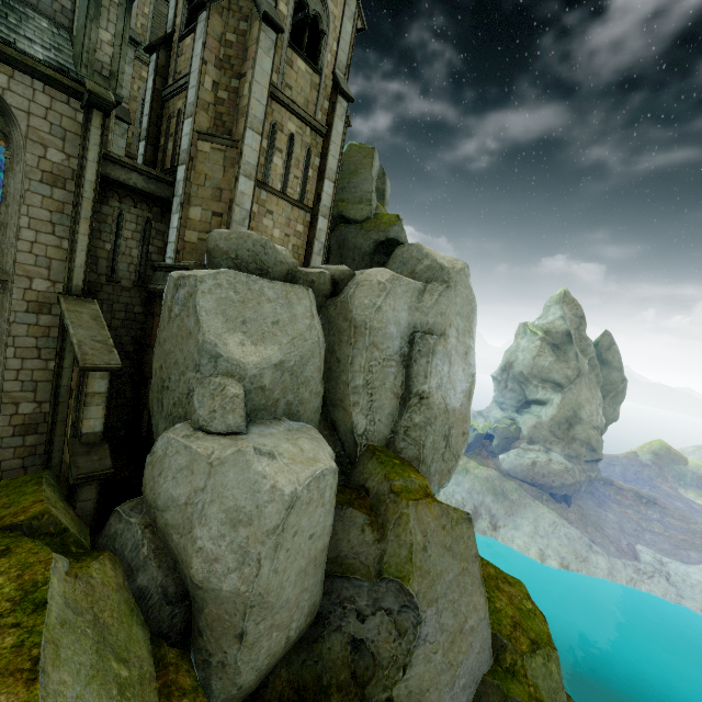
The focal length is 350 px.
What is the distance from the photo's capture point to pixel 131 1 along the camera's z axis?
36.7 ft

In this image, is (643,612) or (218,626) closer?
(218,626)

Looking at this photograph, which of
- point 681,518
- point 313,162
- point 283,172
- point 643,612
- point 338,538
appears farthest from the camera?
point 681,518

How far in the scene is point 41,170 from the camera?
34.4ft

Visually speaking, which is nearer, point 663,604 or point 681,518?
point 663,604

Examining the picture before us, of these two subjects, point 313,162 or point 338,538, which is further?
point 313,162

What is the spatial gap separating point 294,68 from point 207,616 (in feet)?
60.5

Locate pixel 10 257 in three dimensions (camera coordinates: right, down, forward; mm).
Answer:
(-10143, -2793, 10453)

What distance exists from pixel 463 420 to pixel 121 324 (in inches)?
580

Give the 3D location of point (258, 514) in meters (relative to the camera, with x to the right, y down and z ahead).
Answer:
(-2.02, 3.57, 7.64)

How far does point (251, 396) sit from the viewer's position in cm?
970

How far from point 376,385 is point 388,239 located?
30.4 ft

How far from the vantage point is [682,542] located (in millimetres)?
41188

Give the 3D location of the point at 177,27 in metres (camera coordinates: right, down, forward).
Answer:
(-7.40, -13.75, 14.94)

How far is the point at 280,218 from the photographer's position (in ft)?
49.1

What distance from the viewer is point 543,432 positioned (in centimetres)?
4900

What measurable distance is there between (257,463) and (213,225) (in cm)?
919

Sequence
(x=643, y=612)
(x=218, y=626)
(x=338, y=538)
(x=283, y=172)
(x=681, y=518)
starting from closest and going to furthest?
(x=218, y=626), (x=338, y=538), (x=283, y=172), (x=643, y=612), (x=681, y=518)

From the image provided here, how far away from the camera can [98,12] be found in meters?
10.7

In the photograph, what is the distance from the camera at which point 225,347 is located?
962 centimetres

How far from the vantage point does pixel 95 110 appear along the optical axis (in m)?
10.8

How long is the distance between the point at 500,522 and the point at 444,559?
3802cm

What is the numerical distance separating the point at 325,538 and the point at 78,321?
31.0 ft
